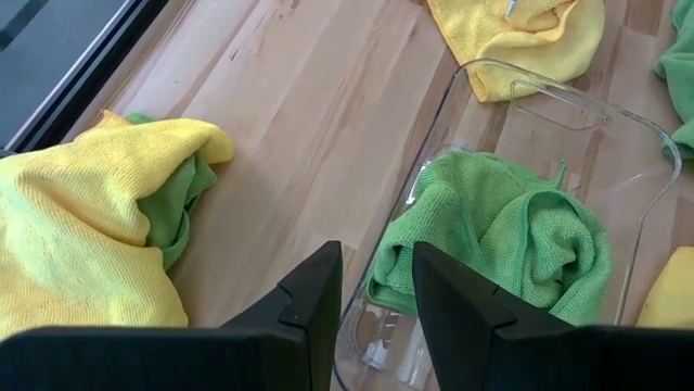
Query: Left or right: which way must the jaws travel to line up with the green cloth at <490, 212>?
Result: Right.
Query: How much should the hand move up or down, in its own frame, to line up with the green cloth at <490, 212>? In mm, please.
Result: Down by 47mm.
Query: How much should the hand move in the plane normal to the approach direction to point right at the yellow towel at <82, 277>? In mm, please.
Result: Left by 199mm / down by 81mm.
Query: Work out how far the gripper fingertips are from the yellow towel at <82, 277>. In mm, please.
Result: 244mm.
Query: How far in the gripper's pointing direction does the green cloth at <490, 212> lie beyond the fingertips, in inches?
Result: 6.1in.
